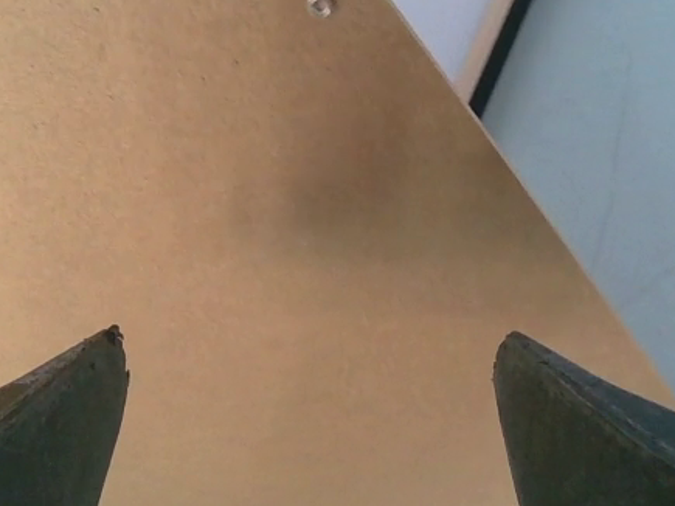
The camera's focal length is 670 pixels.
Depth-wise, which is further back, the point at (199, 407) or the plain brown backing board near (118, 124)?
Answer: The point at (199, 407), I'd say.
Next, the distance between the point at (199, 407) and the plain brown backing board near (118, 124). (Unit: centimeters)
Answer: About 13.4 centimeters apart.
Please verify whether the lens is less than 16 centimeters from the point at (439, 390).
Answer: No.
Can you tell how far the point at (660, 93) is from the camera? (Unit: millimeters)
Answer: Its depth is about 344 millimeters.
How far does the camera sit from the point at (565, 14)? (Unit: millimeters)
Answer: Approximately 384 millimeters.
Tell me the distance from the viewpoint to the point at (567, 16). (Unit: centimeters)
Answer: It's about 38.3 centimeters away.
